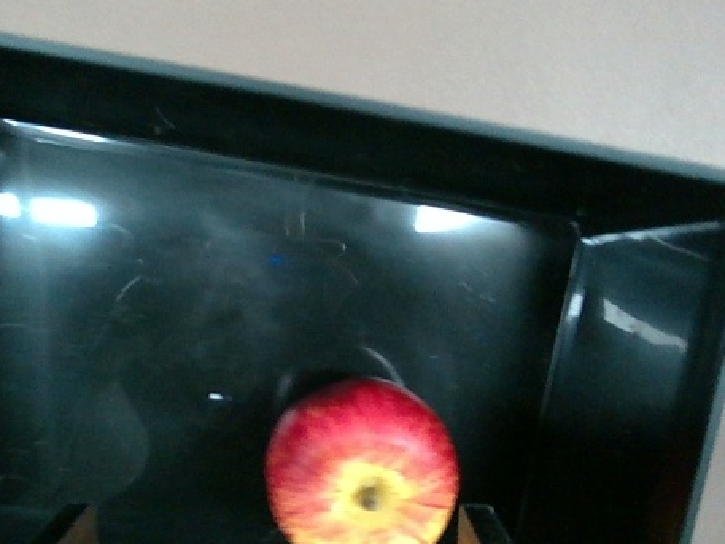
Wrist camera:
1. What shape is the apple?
Round, roughly spherical
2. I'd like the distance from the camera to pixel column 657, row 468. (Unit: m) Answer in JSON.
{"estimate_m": 0.21}
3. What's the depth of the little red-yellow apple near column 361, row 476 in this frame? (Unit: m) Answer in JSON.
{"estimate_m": 0.22}
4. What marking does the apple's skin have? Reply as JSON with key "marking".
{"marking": "red and yellow streaks"}
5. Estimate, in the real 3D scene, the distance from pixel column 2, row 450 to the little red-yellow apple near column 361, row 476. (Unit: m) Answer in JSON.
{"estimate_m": 0.17}
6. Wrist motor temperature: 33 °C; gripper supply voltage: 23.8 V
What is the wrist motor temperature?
The wrist motor temperature is 33 °C.
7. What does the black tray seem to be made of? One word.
Plastic
